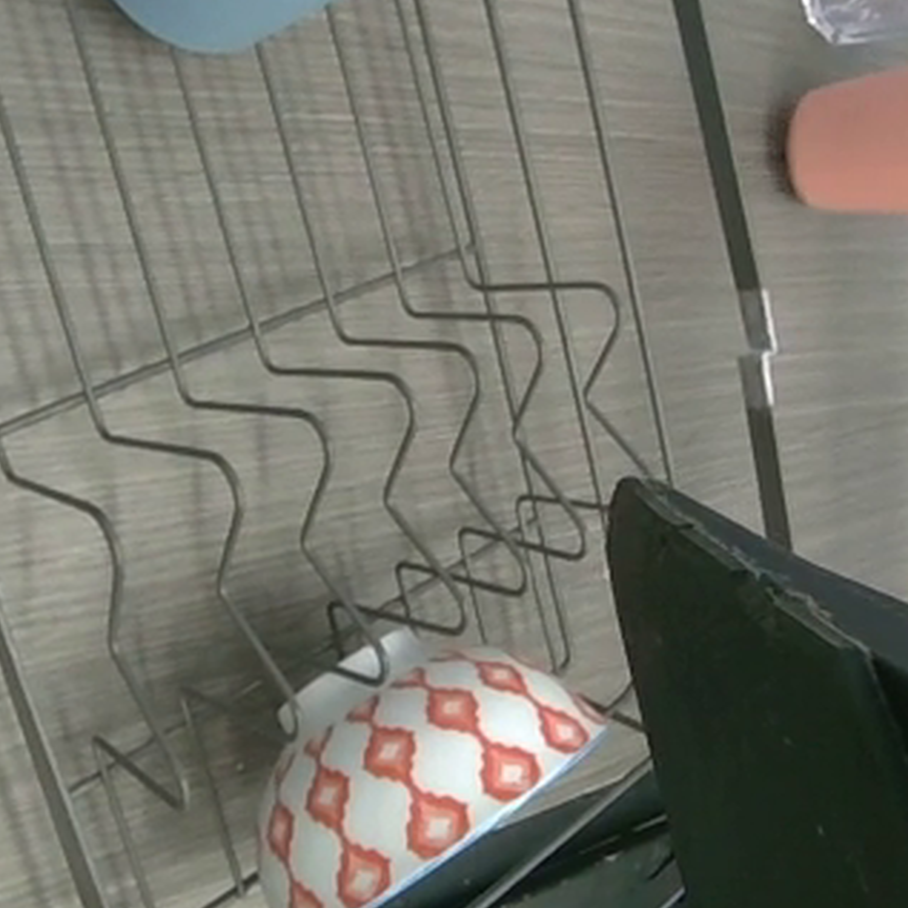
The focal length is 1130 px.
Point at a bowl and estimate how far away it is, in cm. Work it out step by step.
Pixel: (393, 774)
Edges: (258, 854), (532, 667)
Size in the image = √((532 − 258)² + (854 − 667)²) = 332 px
Physical size ≈ 9.2 cm
Depth = focal length × physical size / size in the image = 1130 × 9.2 / 332 = 31.3 cm
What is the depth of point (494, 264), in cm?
44.5
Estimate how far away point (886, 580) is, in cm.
62.1
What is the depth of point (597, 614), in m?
0.482
